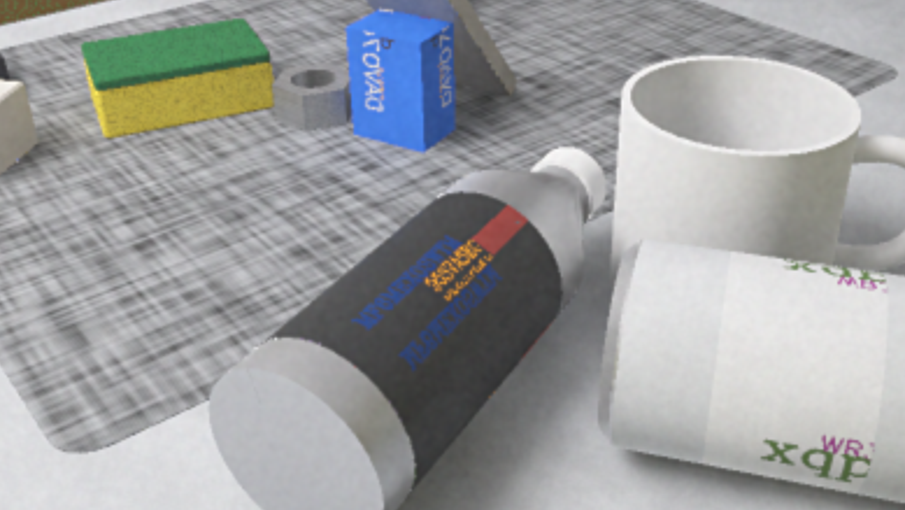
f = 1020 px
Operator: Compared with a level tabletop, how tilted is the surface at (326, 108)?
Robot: ~90°
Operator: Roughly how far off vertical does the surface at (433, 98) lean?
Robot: ~0°
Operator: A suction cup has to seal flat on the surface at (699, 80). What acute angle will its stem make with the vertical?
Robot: ~90°
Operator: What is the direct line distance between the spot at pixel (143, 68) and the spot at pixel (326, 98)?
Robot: ~3.7 inches
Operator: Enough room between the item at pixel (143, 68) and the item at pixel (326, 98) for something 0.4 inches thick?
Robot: no
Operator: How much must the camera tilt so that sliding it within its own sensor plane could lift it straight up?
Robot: ~34°
